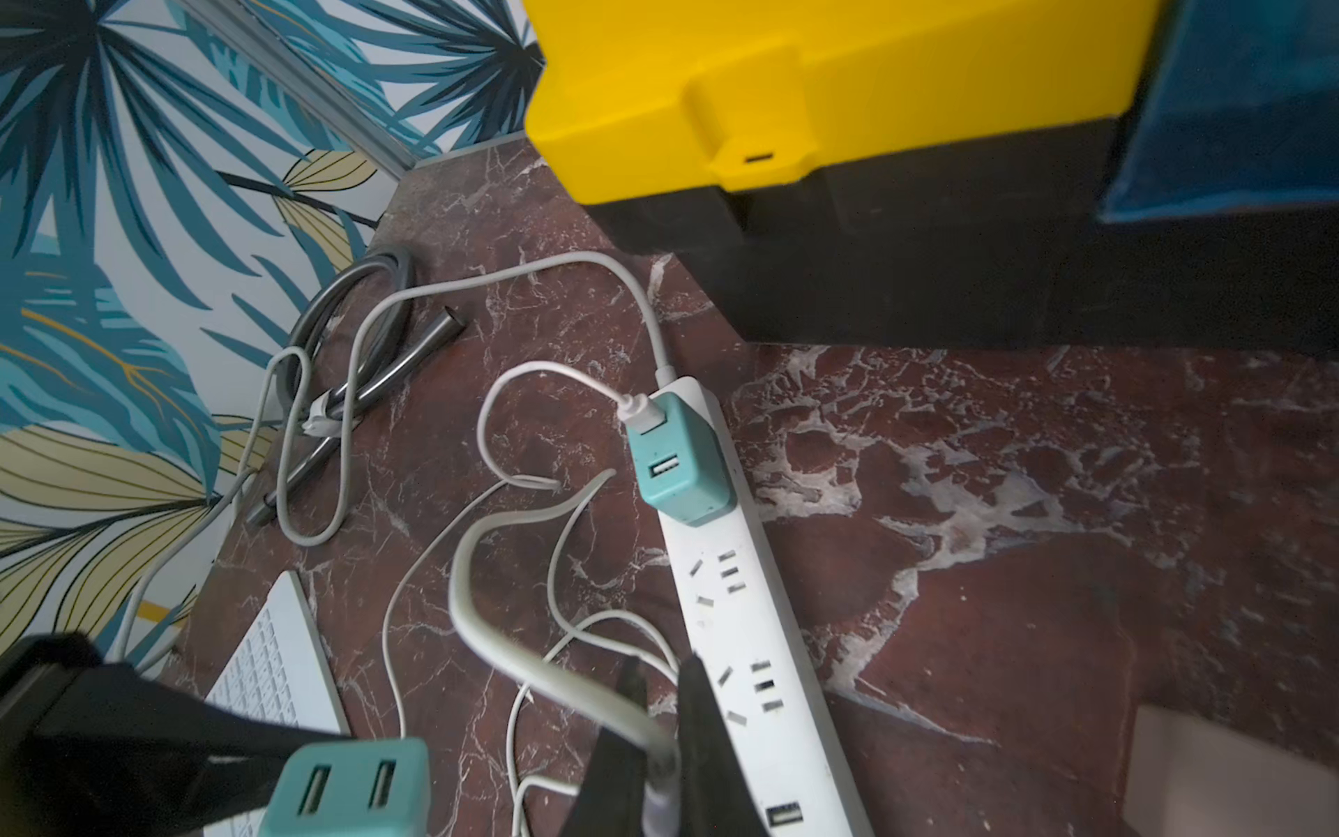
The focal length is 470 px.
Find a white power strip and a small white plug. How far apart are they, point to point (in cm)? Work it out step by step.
White power strip: pixel (741, 623), depth ~ 19.1 cm
Small white plug: pixel (639, 413), depth ~ 17.6 cm
Gap in the image plane ~ 9.0 cm
Depth gap = 19.1 - 17.6 = 1.5 cm
Distance = sqrt(gap in the image plane**2 + depth gap**2) = sqrt(9.0**2 + 1.5**2) = 9.1 cm
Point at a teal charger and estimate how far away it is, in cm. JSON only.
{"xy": [351, 786], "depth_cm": 14.0}
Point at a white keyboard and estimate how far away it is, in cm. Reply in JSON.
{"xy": [276, 684], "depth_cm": 36.8}
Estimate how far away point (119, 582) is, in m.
0.499
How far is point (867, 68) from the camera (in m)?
0.092
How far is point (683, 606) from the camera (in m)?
0.207
